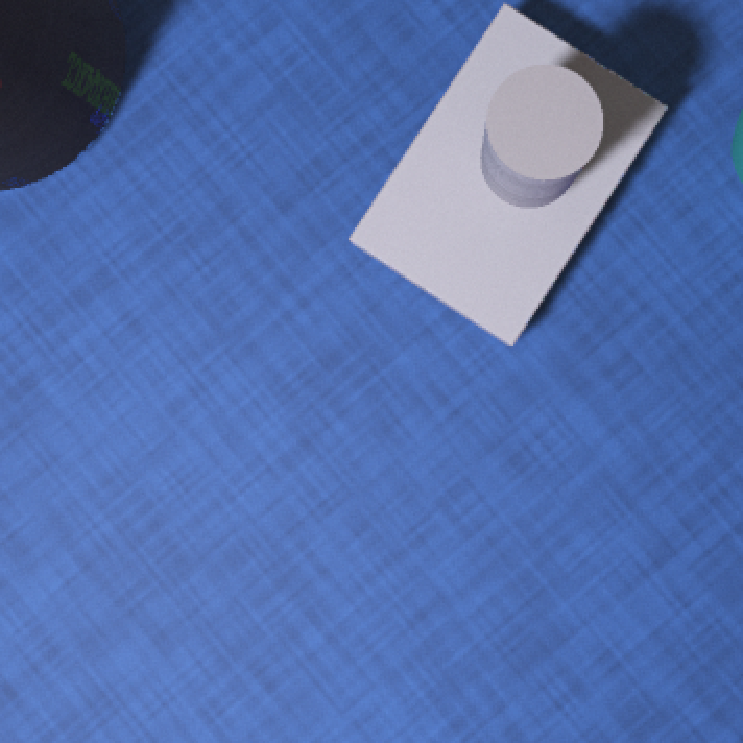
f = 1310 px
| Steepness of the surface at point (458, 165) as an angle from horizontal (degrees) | 0 |
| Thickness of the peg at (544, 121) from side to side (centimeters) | 2.5 |
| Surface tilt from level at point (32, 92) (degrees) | 90 |
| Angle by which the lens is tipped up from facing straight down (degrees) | 4 |
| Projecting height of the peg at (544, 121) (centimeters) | 5.5 |
